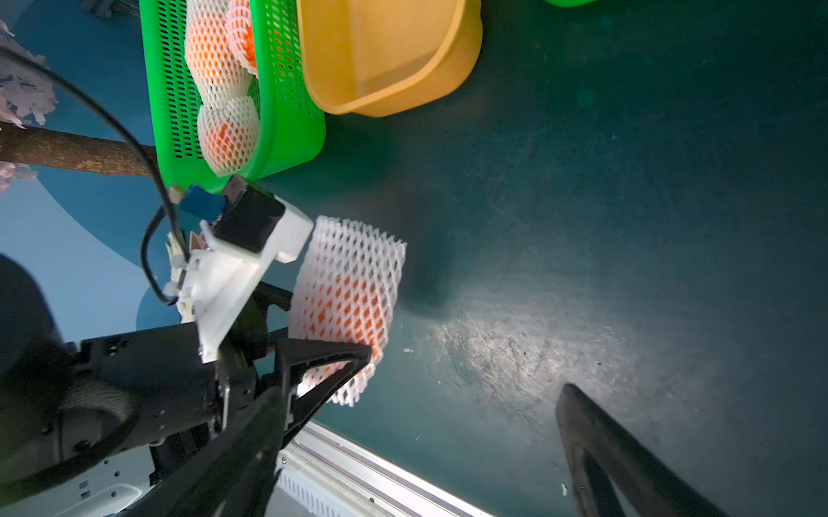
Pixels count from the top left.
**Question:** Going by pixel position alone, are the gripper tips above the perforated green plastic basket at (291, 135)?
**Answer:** no

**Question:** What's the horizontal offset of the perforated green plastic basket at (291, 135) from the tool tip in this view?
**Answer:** left by 12.9 centimeters

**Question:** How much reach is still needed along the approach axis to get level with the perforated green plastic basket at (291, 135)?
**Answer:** around 25.0 centimeters

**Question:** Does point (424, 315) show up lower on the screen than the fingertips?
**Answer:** no

